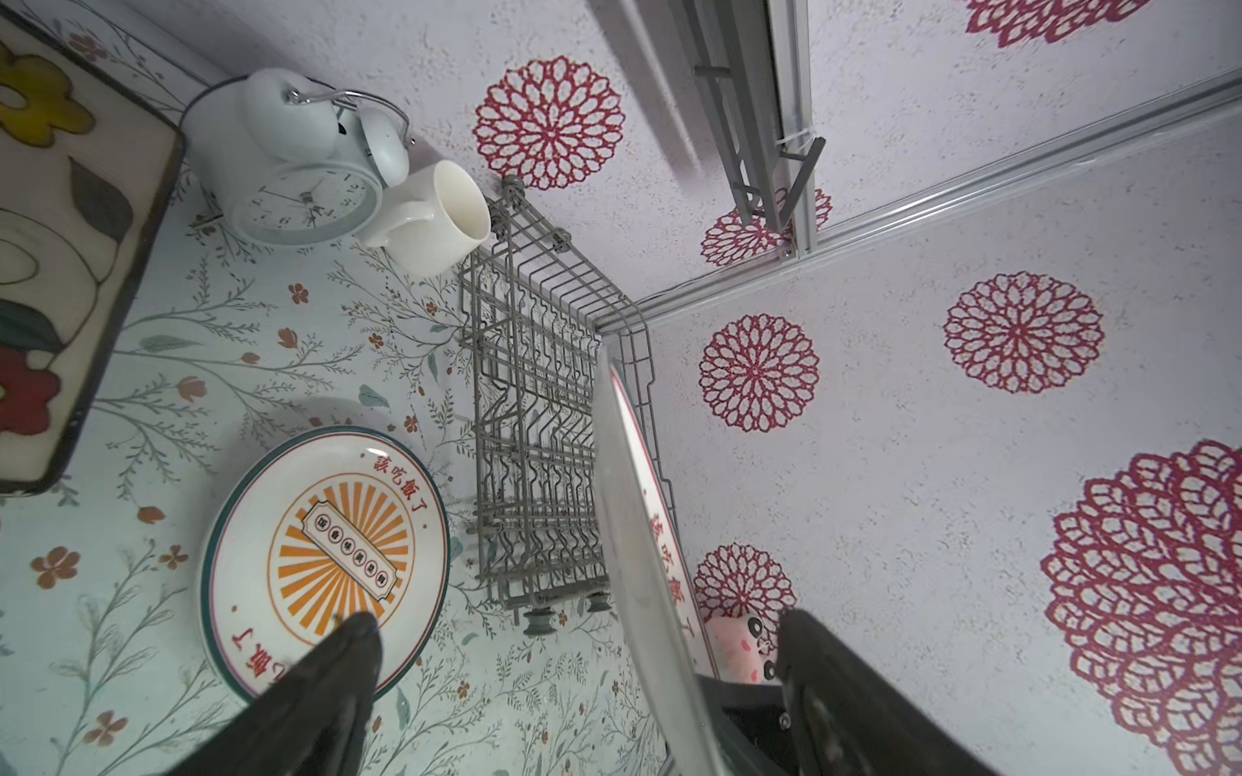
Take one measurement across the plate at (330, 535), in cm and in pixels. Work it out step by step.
Actual size ≈ 16.8 cm
Opposite edges: (202, 563), (448, 559)
Size in pixels = √((448 - 202)² + (563 - 559)²) = 246 px
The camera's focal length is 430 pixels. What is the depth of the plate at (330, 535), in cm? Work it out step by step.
Depth = focal length · actual size / size in pixels = 430 · 16.8 / 246 = 29.4 cm
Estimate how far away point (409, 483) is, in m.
0.360
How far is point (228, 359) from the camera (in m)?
0.293
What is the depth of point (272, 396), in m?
0.310
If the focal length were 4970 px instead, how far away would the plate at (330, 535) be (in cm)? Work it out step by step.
Depth = focal length · actual size / size in pixels = 4970 · 16.8 / 246 = 339.4 cm
